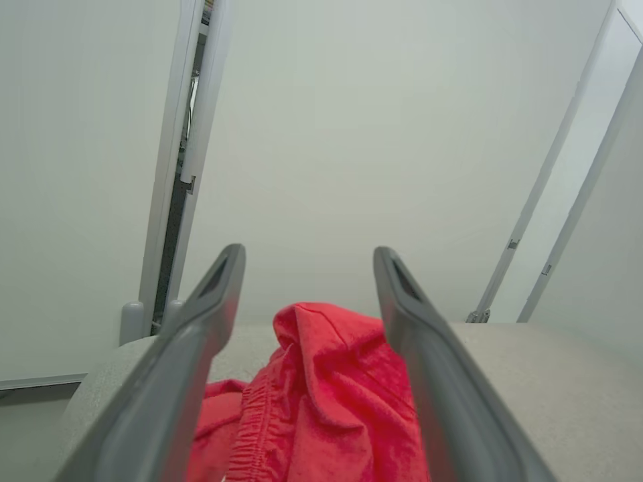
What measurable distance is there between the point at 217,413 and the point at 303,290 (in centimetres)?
62.1

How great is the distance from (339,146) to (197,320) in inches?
26.27

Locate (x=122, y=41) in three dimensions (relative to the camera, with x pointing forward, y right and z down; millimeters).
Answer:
(459, -293, -293)

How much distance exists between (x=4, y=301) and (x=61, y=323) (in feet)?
0.306

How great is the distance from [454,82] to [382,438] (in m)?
0.821

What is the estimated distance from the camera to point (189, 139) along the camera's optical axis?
0.562m

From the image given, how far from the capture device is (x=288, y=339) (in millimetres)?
209

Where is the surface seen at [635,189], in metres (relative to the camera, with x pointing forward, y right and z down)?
(0.835, 0.815, -0.135)

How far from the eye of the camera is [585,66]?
3.176 feet

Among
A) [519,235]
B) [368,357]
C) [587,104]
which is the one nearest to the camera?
[368,357]

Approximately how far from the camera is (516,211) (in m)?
1.126

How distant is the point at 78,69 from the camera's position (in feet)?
1.464

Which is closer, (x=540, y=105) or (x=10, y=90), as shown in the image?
(x=10, y=90)

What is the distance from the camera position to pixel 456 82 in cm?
77.7

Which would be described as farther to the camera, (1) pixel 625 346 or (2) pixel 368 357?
(1) pixel 625 346

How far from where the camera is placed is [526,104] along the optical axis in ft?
3.047

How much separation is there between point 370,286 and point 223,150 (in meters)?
0.548

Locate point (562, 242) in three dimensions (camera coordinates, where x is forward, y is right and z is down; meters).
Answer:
(0.995, 0.730, 0.003)

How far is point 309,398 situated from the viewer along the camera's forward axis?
0.177 metres

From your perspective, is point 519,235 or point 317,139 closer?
point 317,139

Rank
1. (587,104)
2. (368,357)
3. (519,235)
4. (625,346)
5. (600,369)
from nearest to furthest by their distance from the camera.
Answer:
1. (368,357)
2. (600,369)
3. (625,346)
4. (587,104)
5. (519,235)

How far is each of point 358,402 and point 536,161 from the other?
117.4 centimetres

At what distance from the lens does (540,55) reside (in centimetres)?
87.7
